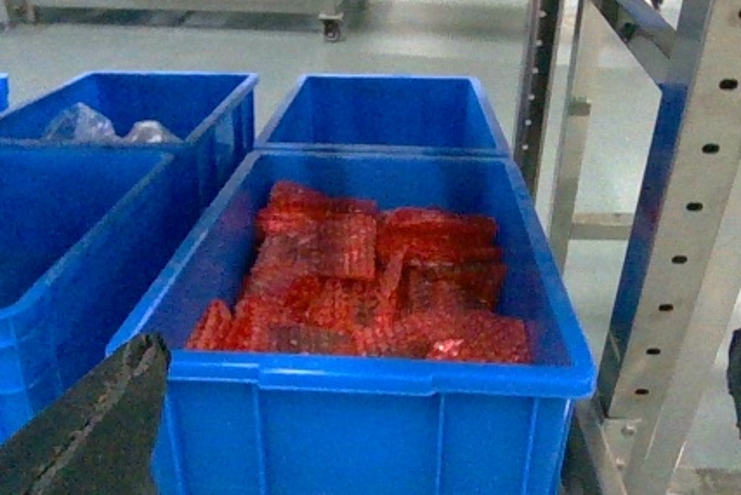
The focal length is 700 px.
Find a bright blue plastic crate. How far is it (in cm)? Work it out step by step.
Location: (268, 436)
Edge pixels: (121, 330), (585, 346)
Span in the image = √((585 - 121)² + (346 - 330)²) = 464 px
True span ≈ 34.4 cm
Distance = focal length × true span / span in the image = 700 × 34.4 / 464 = 51.9 cm
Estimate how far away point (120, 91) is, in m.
1.352
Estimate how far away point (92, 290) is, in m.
0.675
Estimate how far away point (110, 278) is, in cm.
71.5
